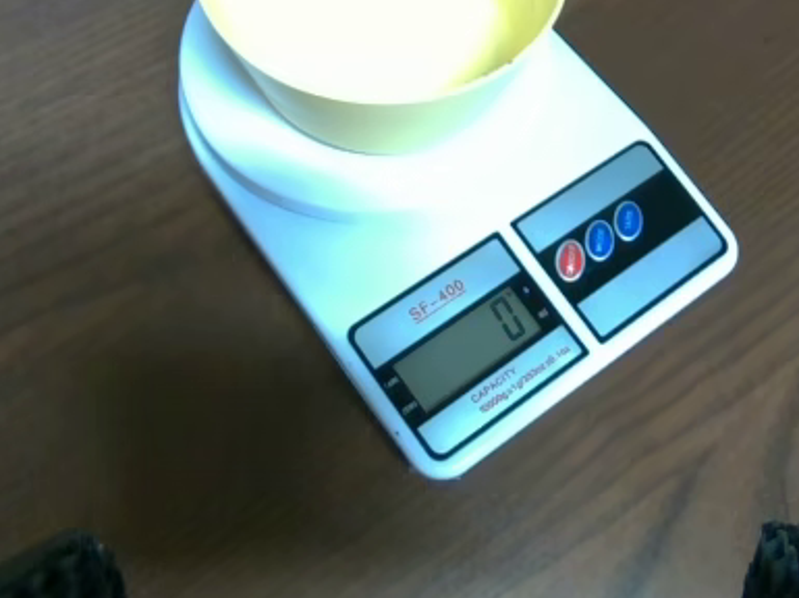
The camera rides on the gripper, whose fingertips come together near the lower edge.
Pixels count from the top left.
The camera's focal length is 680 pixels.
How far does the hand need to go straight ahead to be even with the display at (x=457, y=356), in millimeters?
~137 mm
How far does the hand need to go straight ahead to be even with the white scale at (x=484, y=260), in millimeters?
~161 mm
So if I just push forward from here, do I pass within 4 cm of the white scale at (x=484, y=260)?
Yep
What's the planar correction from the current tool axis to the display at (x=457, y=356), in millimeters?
8 mm to the right, then 37 mm down
